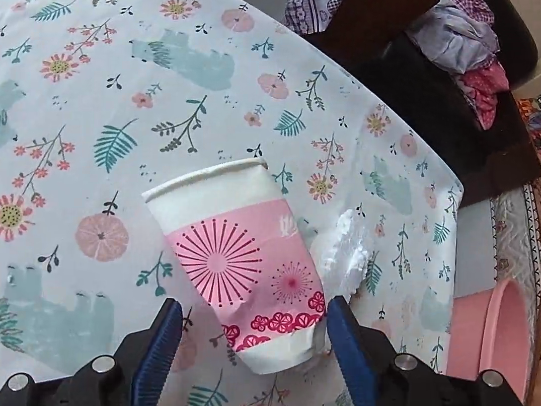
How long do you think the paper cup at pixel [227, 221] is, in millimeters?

86mm.

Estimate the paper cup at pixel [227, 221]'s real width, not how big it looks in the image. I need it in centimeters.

4.5cm.

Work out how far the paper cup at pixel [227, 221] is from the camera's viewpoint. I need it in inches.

4.5in.

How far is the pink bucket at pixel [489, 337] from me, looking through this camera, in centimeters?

21.3cm.

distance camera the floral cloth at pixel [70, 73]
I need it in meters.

0.129m.

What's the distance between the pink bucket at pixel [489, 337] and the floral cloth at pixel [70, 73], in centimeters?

37.3cm.

